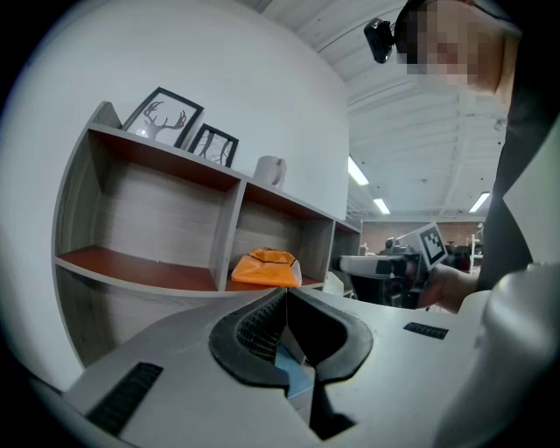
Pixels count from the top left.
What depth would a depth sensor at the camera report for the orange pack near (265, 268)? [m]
0.309
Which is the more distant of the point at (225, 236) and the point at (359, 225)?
point at (359, 225)
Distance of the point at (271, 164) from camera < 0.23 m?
No.
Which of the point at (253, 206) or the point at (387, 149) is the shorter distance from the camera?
point at (253, 206)
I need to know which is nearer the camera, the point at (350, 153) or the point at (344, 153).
point at (344, 153)
